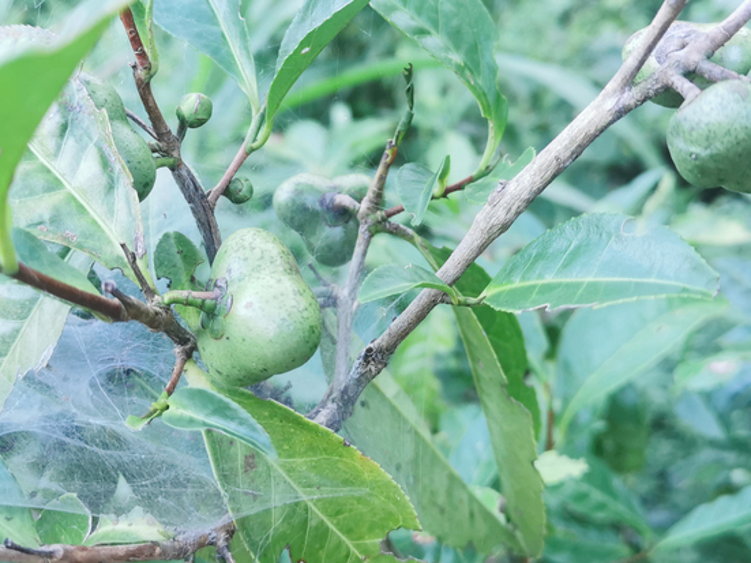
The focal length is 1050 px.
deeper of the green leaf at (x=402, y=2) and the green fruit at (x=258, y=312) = green leaf
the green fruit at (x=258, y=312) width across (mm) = 20
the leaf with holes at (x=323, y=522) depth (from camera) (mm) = 150
